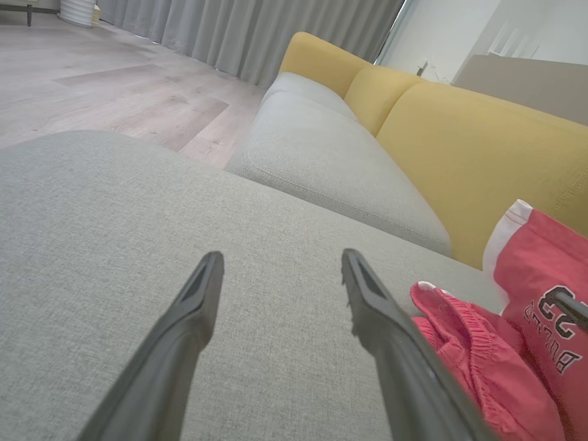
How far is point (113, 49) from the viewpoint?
2327 millimetres

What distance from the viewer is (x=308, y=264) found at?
1.021 ft

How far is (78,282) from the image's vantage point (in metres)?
0.197

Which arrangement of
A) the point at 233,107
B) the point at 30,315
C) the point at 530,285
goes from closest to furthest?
1. the point at 30,315
2. the point at 530,285
3. the point at 233,107

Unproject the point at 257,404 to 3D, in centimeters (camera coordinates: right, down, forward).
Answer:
(-2.3, 11.5, 18.0)

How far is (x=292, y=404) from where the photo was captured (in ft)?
0.617

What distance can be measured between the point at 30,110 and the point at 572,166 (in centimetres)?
165.8

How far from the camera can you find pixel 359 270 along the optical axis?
0.093 m

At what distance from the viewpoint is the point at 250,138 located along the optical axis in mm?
757

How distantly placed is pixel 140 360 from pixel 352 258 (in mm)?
67

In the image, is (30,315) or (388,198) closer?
(30,315)

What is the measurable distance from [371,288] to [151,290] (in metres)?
0.182

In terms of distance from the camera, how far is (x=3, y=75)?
122.9cm

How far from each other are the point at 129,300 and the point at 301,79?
2469mm

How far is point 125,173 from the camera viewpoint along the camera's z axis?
0.335 m

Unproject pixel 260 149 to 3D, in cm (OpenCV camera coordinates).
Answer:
(-7.5, -16.0, 67.9)

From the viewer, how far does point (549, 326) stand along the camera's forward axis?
0.232 m

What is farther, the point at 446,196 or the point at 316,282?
the point at 446,196

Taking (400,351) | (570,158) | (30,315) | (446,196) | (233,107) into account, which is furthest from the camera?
(233,107)

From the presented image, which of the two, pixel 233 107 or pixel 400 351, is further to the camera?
pixel 233 107

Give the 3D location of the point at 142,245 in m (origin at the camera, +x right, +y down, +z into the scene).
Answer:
(-0.128, 0.021, 0.246)

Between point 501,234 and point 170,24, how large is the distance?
13.118 feet

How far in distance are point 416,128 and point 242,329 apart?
1.240 metres
